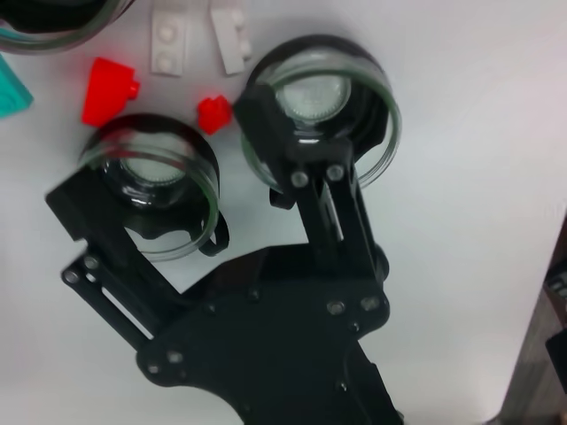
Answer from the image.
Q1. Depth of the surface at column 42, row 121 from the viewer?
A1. About 286 millimeters.

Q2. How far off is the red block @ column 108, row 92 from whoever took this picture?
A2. About 261 millimeters.

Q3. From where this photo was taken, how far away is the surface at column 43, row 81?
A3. About 271 millimeters.

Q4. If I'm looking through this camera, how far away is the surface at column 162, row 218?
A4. About 303 millimeters.

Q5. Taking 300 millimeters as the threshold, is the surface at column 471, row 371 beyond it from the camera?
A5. Yes.

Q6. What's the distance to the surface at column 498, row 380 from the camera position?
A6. About 473 millimeters.

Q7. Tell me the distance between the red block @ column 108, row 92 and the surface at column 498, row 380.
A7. About 403 millimeters.

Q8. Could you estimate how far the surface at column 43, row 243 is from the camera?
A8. About 345 millimeters.

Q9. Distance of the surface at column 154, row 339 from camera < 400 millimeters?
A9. Yes.

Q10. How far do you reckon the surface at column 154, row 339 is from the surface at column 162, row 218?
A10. About 113 millimeters.

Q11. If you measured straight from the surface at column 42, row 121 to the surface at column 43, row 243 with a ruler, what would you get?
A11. About 94 millimeters.

